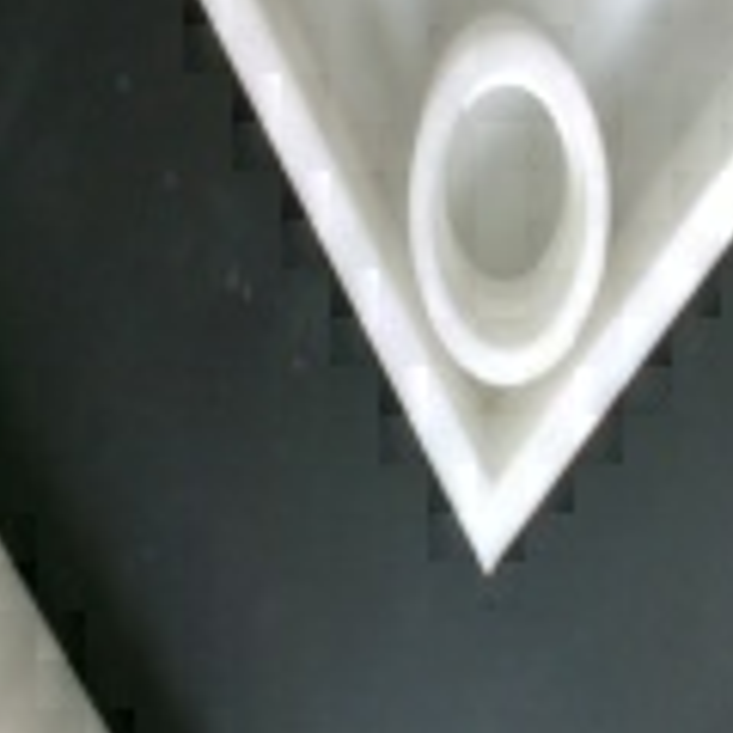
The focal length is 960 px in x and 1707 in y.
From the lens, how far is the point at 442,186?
0.179 metres

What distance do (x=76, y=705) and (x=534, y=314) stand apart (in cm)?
10.0

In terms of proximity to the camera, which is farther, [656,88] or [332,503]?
[332,503]

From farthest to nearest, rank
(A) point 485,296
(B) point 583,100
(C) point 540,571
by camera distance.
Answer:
(C) point 540,571 > (A) point 485,296 > (B) point 583,100

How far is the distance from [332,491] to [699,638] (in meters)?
0.078

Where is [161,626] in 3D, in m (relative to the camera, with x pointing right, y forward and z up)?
(-0.041, 0.200, -0.030)

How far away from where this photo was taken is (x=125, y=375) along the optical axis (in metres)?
0.193

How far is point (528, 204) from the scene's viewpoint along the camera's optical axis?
0.177 m

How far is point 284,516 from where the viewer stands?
0.195 metres

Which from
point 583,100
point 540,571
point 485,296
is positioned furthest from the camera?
point 540,571

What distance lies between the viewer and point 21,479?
0.198 metres

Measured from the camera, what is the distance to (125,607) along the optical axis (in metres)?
0.200

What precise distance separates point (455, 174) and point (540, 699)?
6.5 centimetres

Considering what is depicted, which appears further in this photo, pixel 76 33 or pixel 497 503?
pixel 76 33

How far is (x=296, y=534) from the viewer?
19.6cm

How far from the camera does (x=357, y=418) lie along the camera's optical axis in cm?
19.2

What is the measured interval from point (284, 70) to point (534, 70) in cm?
3.9

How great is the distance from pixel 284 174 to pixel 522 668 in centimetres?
7.4

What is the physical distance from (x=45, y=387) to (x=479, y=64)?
95mm

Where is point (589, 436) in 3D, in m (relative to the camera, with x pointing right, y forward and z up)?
(0.044, 0.189, -0.008)

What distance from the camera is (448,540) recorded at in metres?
0.194

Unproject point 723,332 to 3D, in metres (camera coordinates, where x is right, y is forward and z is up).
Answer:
(0.070, 0.183, 0.004)

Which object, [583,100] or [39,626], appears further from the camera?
[39,626]
